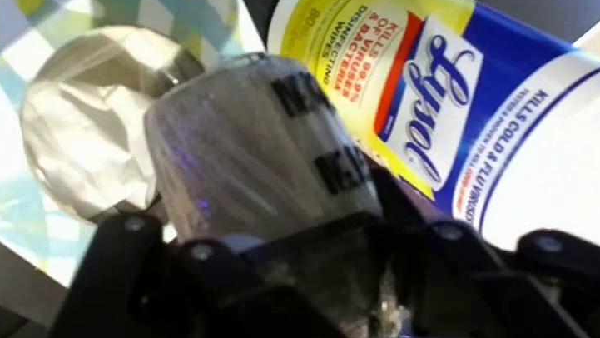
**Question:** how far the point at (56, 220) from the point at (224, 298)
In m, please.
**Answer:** 0.104

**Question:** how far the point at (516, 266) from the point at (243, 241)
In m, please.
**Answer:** 0.057

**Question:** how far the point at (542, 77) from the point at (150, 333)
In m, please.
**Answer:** 0.212

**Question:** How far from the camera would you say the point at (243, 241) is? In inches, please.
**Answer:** 5.4

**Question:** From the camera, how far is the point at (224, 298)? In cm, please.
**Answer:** 10.5

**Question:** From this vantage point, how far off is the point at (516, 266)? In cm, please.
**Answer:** 12.7

